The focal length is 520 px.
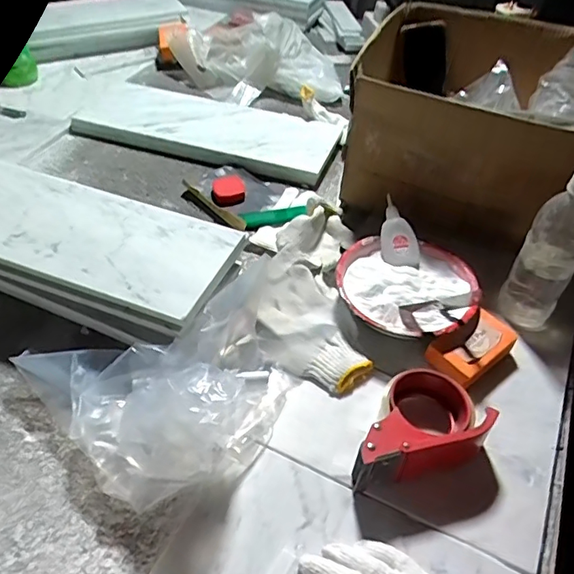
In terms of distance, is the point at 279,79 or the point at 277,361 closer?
the point at 277,361

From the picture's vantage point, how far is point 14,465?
0.53m

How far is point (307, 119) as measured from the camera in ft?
3.31

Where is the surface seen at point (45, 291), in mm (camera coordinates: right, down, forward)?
(-285, 5, 618)

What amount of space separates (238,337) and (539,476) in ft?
1.15

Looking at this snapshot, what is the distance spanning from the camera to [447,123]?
0.69 meters

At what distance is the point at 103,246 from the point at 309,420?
31.8 centimetres

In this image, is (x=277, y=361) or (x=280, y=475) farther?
(x=277, y=361)

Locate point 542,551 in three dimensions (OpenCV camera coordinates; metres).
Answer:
(0.234, 0.243, 0.481)

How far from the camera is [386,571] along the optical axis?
0.43 metres

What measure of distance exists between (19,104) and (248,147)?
0.48 metres

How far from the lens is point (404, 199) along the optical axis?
2.586 ft

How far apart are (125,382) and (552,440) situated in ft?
1.49

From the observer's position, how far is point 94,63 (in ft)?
3.88

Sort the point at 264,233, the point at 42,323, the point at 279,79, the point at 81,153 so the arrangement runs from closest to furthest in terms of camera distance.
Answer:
the point at 42,323, the point at 264,233, the point at 81,153, the point at 279,79

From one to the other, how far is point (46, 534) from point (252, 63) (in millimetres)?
926

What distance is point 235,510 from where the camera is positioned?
49.8 cm

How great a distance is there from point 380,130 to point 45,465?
58.5 centimetres

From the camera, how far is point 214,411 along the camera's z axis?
45.3cm

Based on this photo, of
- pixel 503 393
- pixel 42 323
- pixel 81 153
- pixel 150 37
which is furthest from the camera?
pixel 150 37

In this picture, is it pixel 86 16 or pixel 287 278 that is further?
pixel 86 16

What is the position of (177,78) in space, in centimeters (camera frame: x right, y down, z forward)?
(-24.5, -46.7, 117.2)

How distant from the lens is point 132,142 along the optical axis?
3.140 ft
